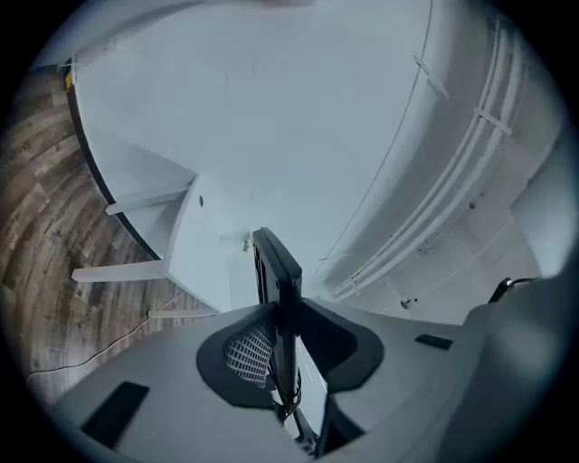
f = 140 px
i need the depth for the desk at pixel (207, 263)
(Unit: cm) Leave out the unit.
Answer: 71.8
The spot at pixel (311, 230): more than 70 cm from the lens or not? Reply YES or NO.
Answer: YES
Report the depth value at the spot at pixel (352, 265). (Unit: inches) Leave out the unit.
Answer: 126.0
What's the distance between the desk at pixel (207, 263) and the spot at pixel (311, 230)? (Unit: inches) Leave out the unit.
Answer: 43.7
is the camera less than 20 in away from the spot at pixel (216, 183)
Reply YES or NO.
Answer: NO
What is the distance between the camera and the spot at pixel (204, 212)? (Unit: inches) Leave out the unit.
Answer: 30.9
